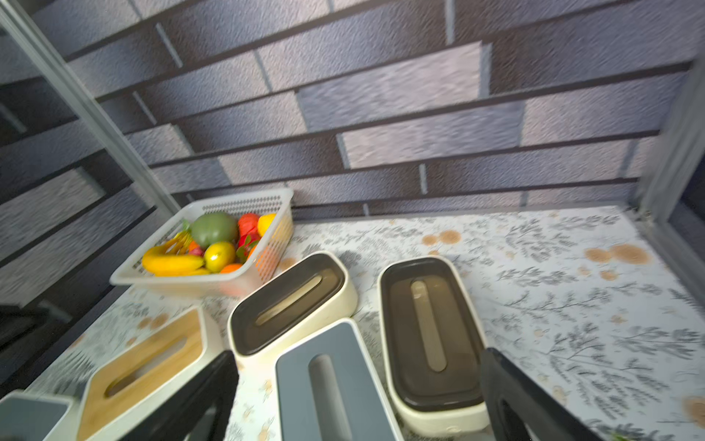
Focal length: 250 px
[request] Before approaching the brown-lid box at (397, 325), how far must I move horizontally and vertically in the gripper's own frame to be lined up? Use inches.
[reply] 2.0 to the right; 6.7 down
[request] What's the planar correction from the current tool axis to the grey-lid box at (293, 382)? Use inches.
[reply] 3.2 to the left; 8.7 down
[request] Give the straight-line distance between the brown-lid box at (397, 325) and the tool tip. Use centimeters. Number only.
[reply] 24.7
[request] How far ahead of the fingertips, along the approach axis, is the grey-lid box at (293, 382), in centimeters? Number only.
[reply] 13.3
